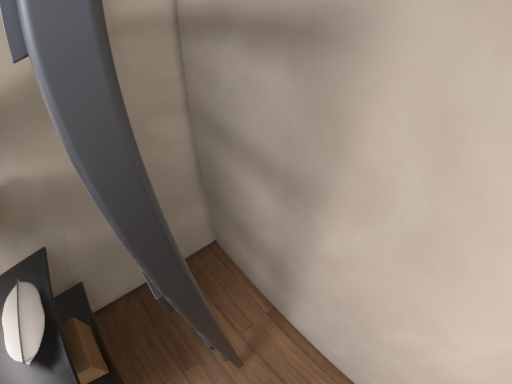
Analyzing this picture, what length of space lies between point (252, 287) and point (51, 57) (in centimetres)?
182.0

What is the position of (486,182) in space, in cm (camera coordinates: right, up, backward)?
(41.0, 1.7, -29.6)

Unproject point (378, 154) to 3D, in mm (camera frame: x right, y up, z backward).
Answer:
(266, 81, -479)

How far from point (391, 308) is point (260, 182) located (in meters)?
0.67

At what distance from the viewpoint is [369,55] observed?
1.252 ft

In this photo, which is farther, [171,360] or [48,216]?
[171,360]

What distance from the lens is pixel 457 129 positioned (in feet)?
1.02

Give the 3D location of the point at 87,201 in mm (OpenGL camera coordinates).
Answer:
(-875, -49, -1058)

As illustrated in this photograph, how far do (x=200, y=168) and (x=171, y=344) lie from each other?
1224 mm

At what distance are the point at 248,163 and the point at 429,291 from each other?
30.32 inches

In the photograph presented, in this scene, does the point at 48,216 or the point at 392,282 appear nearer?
the point at 392,282

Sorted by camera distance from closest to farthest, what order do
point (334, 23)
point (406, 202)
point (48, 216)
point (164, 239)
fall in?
point (164, 239)
point (334, 23)
point (406, 202)
point (48, 216)

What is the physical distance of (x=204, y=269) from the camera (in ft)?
5.99

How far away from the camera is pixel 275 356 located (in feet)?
4.43

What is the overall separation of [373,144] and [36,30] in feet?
1.80

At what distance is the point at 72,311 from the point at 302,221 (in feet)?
4.67

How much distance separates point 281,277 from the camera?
1.24m

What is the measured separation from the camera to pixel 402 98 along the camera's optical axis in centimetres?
37.4

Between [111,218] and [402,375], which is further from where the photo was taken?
[402,375]

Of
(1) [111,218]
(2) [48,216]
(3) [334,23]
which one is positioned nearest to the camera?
(1) [111,218]

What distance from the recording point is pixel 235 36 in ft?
2.12

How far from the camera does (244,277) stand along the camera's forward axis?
1783mm

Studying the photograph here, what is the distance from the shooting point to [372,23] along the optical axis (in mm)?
338
